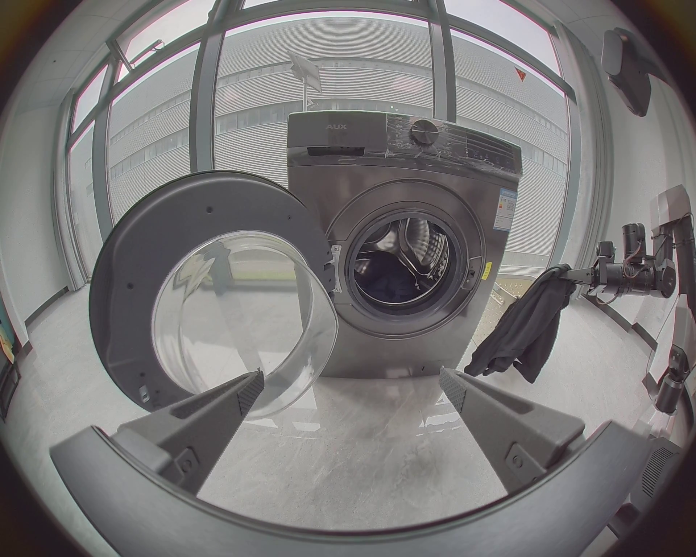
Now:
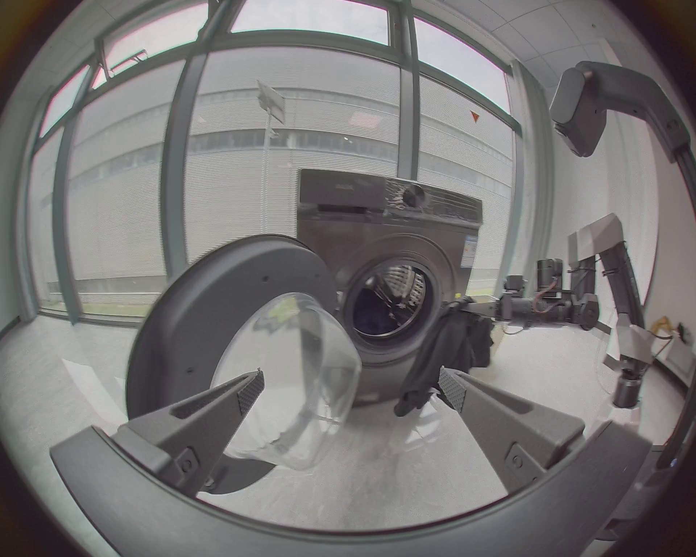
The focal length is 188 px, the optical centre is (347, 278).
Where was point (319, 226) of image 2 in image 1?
[311, 171]
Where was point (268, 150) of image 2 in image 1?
hidden
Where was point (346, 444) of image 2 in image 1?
[341, 415]
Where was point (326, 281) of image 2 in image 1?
[306, 226]
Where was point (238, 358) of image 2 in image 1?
[179, 286]
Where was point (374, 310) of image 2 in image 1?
[393, 276]
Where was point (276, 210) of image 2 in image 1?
hidden
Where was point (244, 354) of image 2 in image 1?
[186, 283]
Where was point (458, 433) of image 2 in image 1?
[468, 431]
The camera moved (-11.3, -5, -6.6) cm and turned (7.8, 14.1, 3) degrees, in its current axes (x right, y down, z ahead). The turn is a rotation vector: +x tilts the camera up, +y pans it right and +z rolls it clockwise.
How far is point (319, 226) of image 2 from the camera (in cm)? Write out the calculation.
Match in image 1: (311, 171)
Lens distortion: too large to triangulate
Estimated depth ≈ 43.4 cm
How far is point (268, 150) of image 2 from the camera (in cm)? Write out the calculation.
Match in image 1: hidden, so can't triangulate
Estimated depth ≈ 93.2 cm
